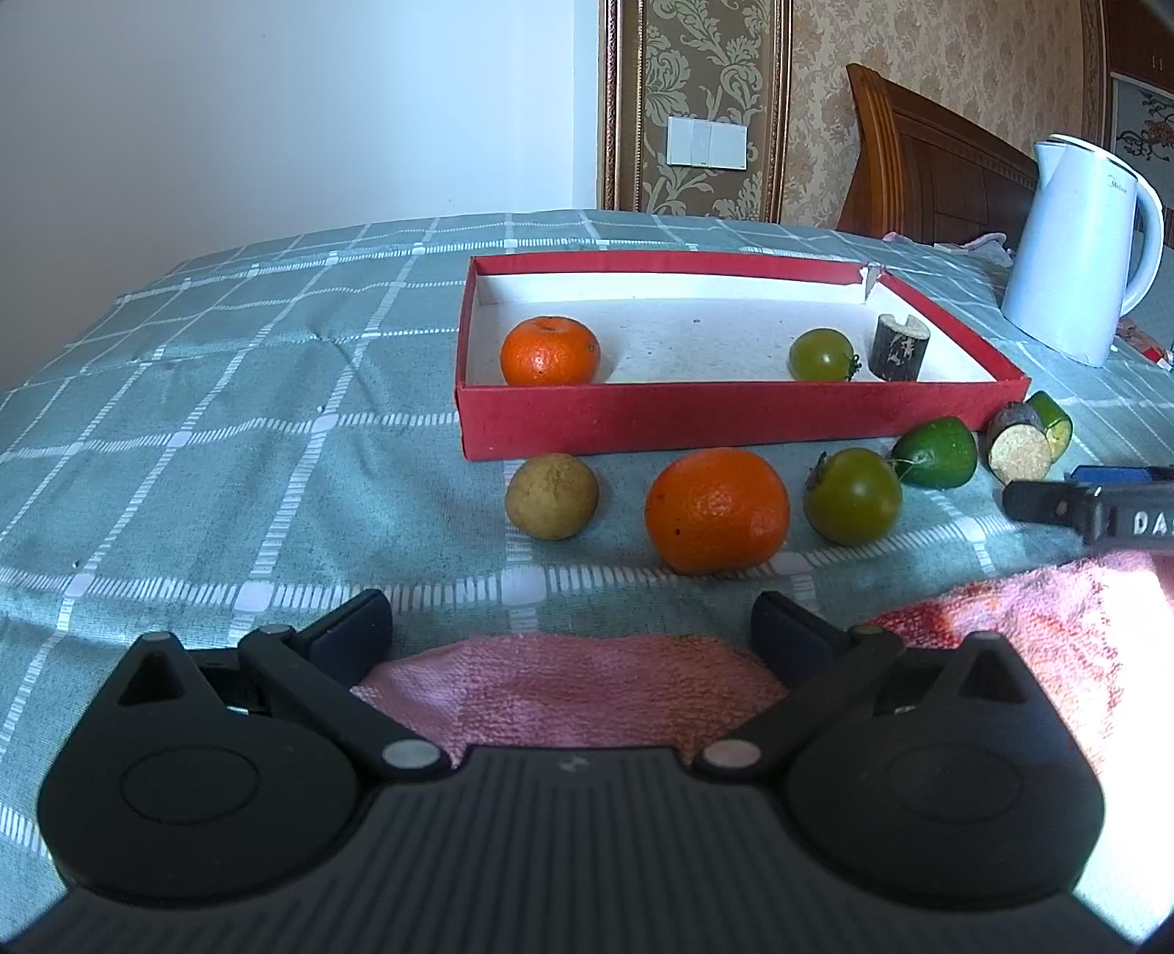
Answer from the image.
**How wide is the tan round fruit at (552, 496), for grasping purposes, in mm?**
Something like 31 millimetres.

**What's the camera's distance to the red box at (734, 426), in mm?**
The camera is 220 millimetres from the red box at (734, 426).

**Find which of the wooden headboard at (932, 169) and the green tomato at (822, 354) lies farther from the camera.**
I think the wooden headboard.

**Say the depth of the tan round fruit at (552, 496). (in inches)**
The camera is 6.7 inches from the tan round fruit at (552, 496).

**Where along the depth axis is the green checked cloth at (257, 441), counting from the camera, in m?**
It's 0.226 metres away.

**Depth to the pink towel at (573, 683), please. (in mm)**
Somewhere near 119 millimetres.

